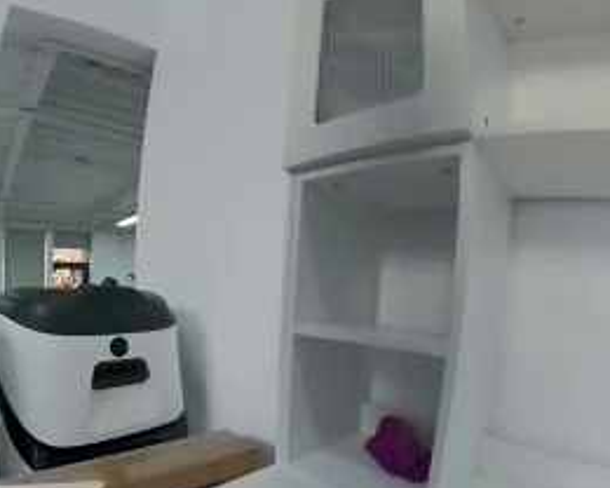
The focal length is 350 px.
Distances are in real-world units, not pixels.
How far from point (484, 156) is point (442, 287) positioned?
28.5 cm

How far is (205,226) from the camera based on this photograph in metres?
1.24

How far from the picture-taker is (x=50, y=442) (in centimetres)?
68.1

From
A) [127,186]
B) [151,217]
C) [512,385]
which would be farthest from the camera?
[127,186]

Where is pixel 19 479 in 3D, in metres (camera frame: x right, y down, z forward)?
(-0.583, 0.418, 0.493)

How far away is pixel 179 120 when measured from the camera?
1.52 metres

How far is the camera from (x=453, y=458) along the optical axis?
0.38 metres

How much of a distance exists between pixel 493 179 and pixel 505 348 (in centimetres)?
28.4

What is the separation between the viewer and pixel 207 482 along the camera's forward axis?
26.68 inches

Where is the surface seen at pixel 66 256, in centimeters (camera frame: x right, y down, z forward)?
(-386.5, 2.1, 535.2)

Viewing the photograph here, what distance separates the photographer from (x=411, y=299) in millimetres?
679

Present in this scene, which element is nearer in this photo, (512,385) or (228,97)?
(512,385)

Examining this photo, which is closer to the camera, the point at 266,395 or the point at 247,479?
the point at 247,479

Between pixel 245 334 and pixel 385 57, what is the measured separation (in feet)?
2.60

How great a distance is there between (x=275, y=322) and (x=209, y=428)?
0.52 m

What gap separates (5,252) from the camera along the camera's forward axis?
16.121 ft

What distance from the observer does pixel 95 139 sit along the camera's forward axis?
3.34m

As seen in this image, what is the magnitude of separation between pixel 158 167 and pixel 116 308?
2.942 ft

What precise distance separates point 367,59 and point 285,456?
2.067 feet

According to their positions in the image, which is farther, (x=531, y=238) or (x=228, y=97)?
(x=228, y=97)

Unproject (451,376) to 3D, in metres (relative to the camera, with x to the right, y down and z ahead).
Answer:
(0.169, 0.145, 0.366)

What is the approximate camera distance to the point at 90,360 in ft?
2.61

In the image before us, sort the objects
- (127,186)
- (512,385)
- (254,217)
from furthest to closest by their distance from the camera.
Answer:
1. (127,186)
2. (254,217)
3. (512,385)
